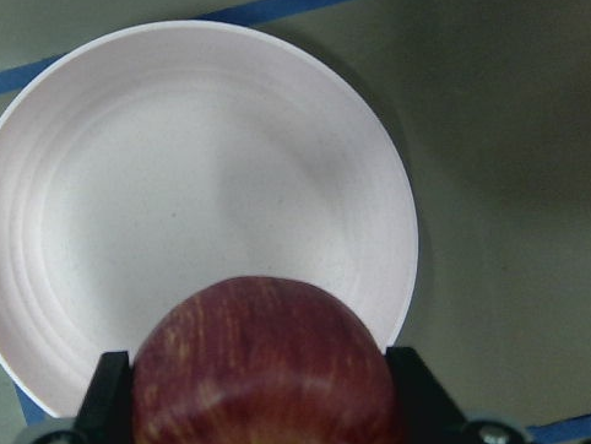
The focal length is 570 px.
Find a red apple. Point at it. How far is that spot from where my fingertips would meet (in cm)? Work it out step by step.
Where the fingertips would meet: at (254, 376), depth: about 16.0 cm
Red apple: at (260, 372), depth: about 11.9 cm
Forward = object depth - fingertip depth = 11.9 - 16.0 = -4.1 cm
Right of the fingertips: about -0.2 cm
Down from the fingertips: about -1.6 cm
Distance = sqrt(forward^2 + right^2 + down^2) = sqrt((-4.1)^2 + (-0.2)^2 + (-1.6)^2) = 4.4 cm
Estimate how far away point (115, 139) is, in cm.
26.5
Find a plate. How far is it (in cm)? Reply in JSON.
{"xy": [180, 157], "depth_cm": 26.6}
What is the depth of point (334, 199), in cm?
26.6
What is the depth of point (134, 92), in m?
0.26
